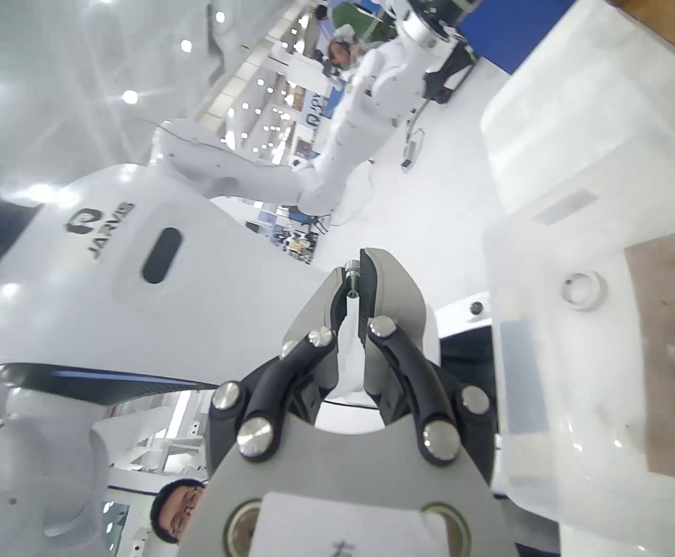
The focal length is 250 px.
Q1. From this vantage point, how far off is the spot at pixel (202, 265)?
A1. 30.1 cm.

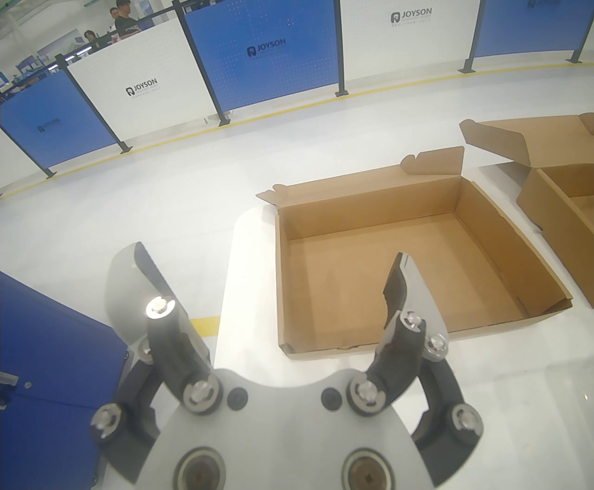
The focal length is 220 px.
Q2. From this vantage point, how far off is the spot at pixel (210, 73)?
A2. 242.6 cm.

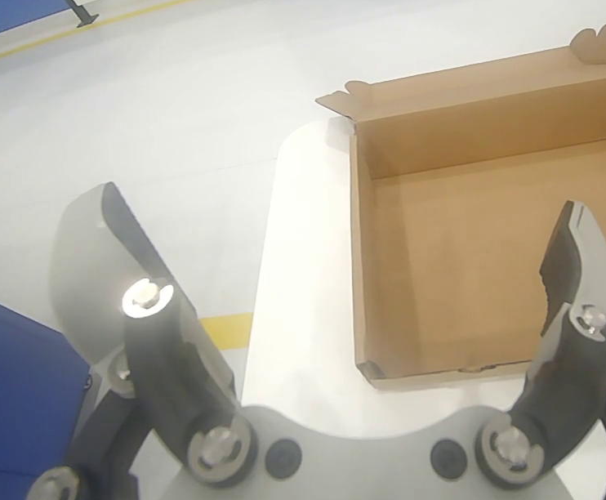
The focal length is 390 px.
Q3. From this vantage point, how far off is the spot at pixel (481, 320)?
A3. 29.7 cm.

